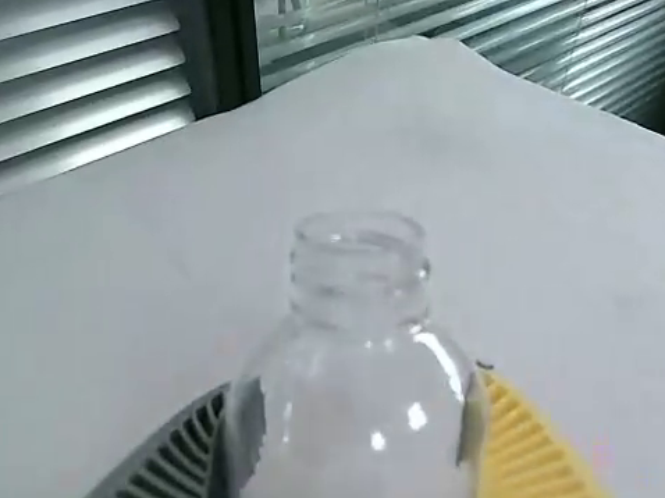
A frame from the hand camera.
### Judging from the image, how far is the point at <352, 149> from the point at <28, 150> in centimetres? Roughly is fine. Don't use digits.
Nineteen centimetres

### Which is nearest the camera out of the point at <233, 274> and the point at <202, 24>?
The point at <233, 274>

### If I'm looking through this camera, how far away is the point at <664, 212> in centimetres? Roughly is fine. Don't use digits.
Thirty-five centimetres

